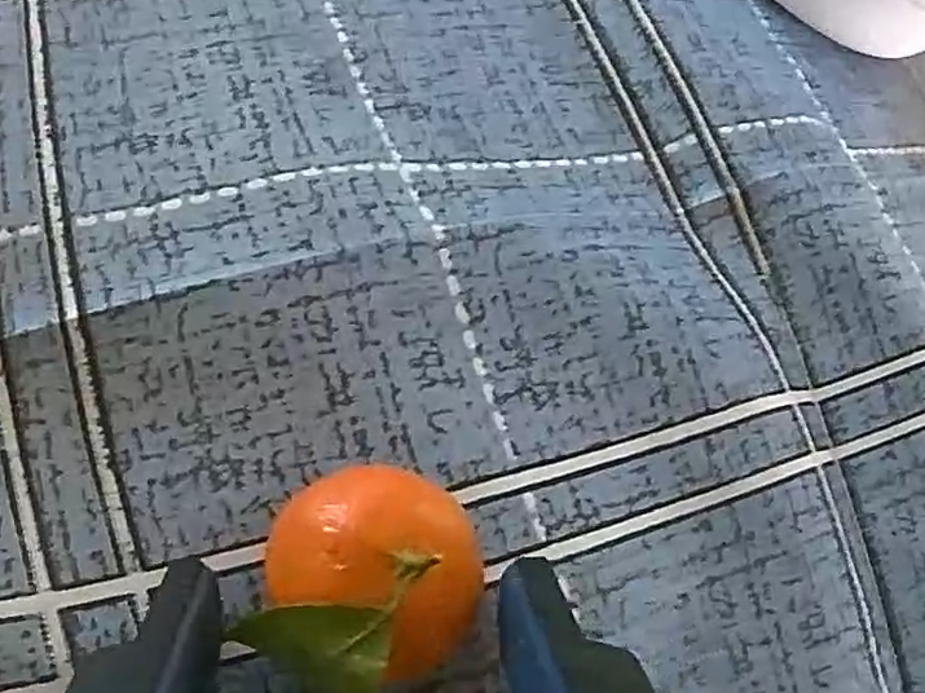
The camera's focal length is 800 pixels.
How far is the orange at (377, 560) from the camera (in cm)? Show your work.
Real size ≈ 3.3 cm
Opposite edges: (289, 500), (470, 623)
Size in pixels = sqrt((470 - 289)^2 + (623 - 500)^2) = 219 px
Depth = focal length * real size / size in pixels = 800 * 3.3 / 219 = 12.1 cm
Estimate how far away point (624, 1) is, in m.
0.199
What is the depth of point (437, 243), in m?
0.159
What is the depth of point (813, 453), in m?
0.158
